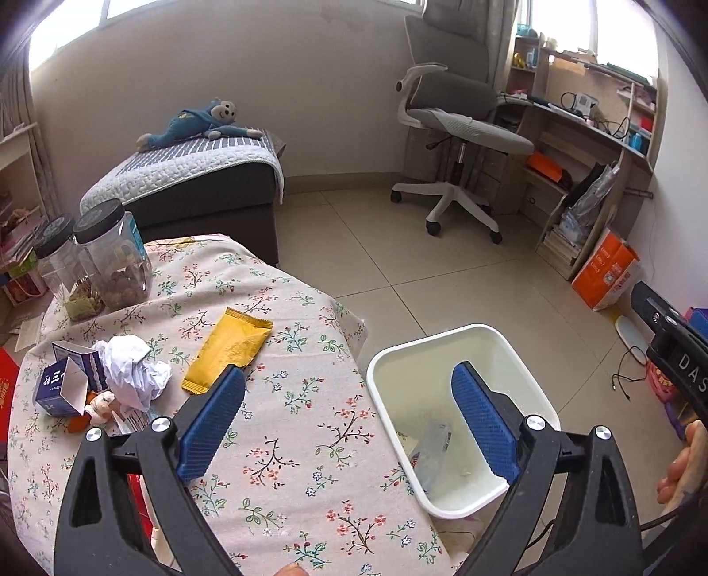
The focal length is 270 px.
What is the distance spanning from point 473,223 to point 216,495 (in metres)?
1.381

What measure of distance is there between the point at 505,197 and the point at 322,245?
3.668 feet

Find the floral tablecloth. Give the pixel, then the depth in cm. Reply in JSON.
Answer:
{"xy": [288, 443], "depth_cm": 23.9}

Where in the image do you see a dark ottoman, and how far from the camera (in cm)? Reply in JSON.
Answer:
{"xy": [199, 194], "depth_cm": 54.2}

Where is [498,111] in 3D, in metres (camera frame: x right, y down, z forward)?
(0.815, -0.989, 1.078)

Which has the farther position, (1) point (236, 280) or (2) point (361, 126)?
(2) point (361, 126)

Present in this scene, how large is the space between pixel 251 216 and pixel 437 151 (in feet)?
3.544

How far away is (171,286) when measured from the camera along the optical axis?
0.376 metres

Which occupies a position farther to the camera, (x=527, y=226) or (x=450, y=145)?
(x=527, y=226)

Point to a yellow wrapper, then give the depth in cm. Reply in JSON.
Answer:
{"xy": [227, 350], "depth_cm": 28.8}

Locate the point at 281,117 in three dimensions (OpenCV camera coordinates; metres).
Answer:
(-0.298, -0.778, 1.004)

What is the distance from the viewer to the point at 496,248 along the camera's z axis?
3.524 feet

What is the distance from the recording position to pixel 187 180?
1.651 ft

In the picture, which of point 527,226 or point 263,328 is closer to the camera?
point 263,328

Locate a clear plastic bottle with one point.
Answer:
(430, 451)

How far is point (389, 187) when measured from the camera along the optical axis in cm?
142.4

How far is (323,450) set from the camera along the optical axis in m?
0.237

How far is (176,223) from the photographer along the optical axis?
0.572 metres

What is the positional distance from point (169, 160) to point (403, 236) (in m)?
0.862

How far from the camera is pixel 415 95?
3.035ft

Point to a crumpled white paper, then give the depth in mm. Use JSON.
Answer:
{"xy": [132, 371], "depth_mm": 192}

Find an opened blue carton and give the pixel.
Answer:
(61,384)

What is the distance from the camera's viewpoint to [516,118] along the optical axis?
1030mm
